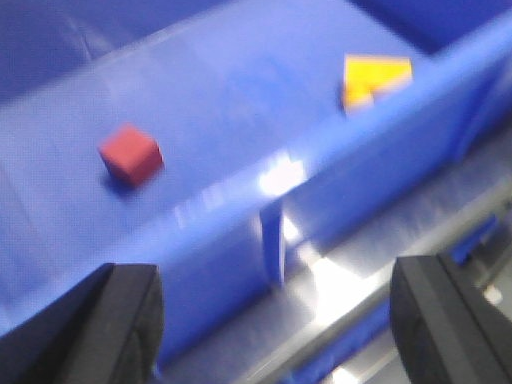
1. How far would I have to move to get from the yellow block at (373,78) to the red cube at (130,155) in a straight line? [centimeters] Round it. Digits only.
23
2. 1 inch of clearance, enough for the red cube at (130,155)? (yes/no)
No.
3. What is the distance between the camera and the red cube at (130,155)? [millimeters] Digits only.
407
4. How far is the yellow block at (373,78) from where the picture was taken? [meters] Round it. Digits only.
0.46
